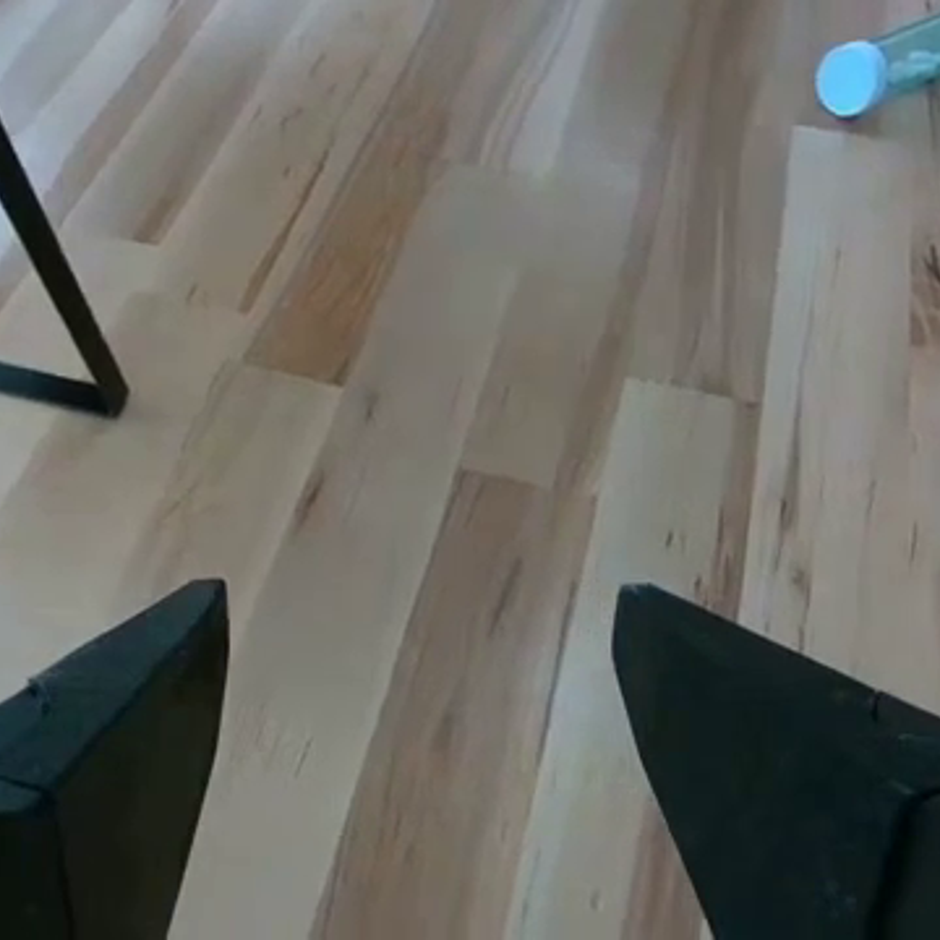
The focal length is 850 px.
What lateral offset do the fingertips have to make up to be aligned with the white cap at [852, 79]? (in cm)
right: 18.0 cm

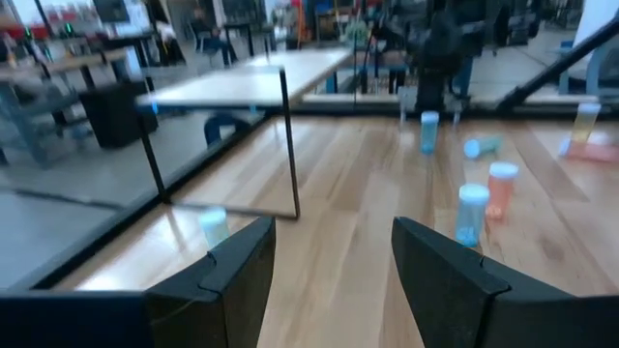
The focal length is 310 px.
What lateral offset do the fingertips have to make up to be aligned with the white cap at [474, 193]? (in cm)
right: 14.1 cm

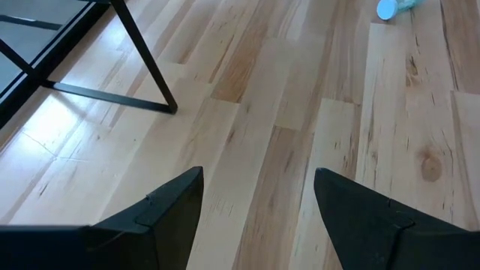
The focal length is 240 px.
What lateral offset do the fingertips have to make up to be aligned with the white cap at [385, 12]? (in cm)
right: 18.0 cm

